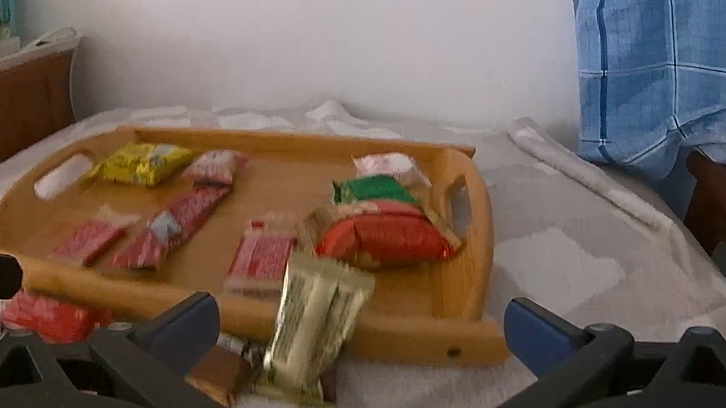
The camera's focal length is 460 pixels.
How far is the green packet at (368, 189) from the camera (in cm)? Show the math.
Physical span ~ 5.3 cm
Opposite edges: (333, 189), (407, 189)
Span in the image = 407 - 333 = 74 px
Depth = focal length * physical span / span in the image = 460 * 5.3 / 74 = 32.9 cm
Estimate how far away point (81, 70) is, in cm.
71.3
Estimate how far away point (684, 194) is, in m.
0.484
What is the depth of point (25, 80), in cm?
55.1
